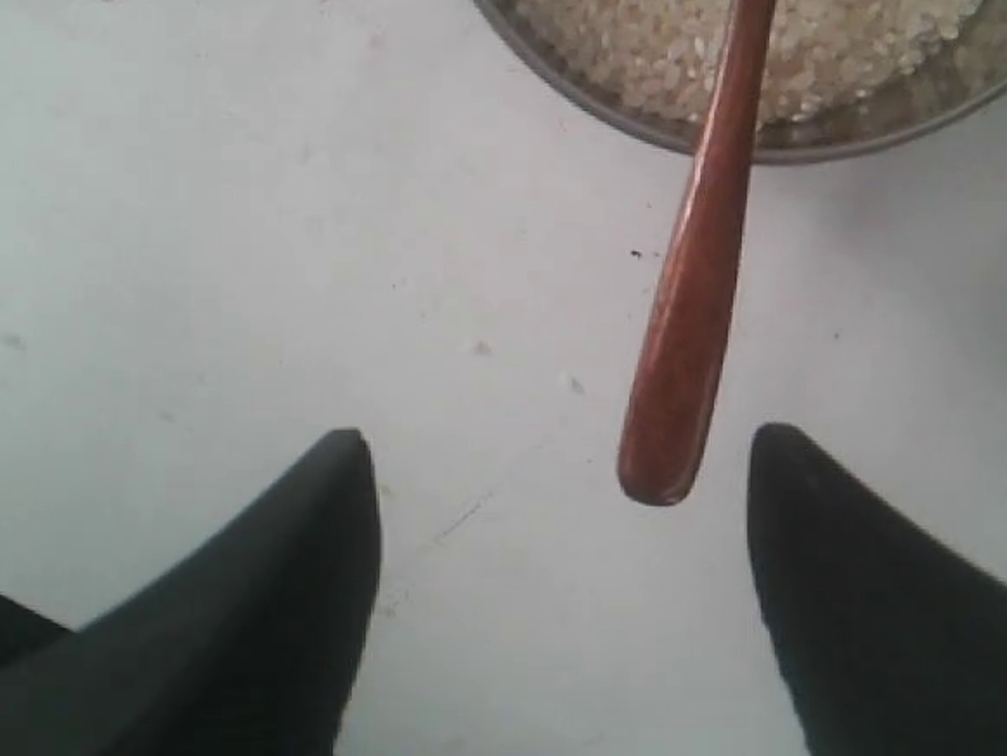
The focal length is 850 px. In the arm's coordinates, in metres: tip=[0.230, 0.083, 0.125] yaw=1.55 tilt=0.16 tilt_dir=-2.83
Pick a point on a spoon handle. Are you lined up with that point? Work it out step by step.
Spoon handle: pixel (676, 382)
Where the gripper would land: (574, 336)
Offset right in the picture ≈ 0.020 m
Offset up in the picture ≈ 0.013 m, ignoring height (the point only appears below the landing spot because of the viewpoint)
Picture right, in the arm's axes = (cos(yaw), sin(yaw)) = (cos(1.55), sin(1.55)) = (0.021, 1.000)
Picture up, in the arm's axes = (-sin(yaw), cos(yaw)) = (-1.000, 0.021)
Move = offset right × picture right + offset up × picture up = 0.020 × (0.021, 1.000) + 0.013 × (-1.000, 0.021) = (-0.013, 0.020) m
Goal = tip + move = (0.230, 0.083) + (-0.013, 0.020) = (0.217, 0.103) m
Length of the move = √((-0.013)² + 0.020²) = 0.024 m
Lined up (within 0.02 m)? 0.024 ≥ 0.02, so no
